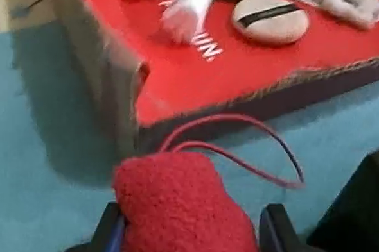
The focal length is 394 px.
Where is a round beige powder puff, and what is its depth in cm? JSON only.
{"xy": [268, 23], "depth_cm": 26.0}
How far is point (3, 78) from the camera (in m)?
0.226
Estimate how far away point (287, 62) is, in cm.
25.1
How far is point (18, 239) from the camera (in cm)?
15.6
